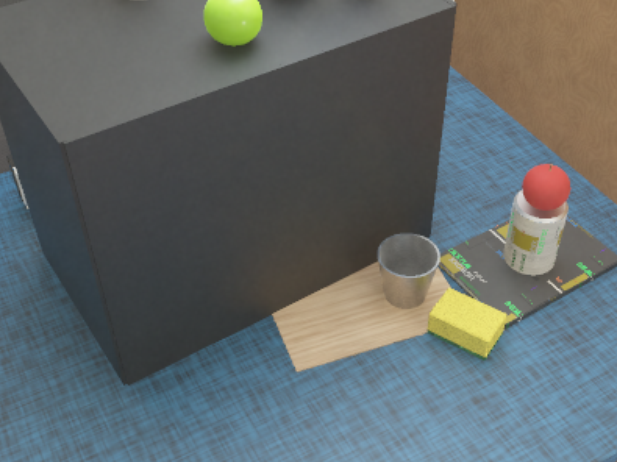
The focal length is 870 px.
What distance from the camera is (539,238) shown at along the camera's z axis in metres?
1.160

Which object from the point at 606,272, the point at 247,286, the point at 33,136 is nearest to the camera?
the point at 33,136

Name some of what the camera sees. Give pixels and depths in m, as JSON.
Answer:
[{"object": "sponge", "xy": [466, 323], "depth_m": 1.113}]

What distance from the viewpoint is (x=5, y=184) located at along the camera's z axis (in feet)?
4.572

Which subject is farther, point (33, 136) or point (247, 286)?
point (247, 286)

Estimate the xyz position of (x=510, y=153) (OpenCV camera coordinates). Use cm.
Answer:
(33.8, -13.0, 143.4)

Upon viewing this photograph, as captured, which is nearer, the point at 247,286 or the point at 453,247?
the point at 247,286

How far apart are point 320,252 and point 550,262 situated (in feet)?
1.071

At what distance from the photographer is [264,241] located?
1.088 metres

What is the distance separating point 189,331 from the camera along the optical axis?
1111 mm

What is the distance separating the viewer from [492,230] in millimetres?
1285

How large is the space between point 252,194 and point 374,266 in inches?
11.43

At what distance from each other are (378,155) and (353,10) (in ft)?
0.627

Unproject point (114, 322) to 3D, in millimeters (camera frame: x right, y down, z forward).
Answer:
(-225, 106, 1025)

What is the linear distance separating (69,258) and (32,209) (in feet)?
0.518

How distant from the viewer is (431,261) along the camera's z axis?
117.7 cm

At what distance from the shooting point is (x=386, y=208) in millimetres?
1189

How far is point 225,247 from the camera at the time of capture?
3.459 ft
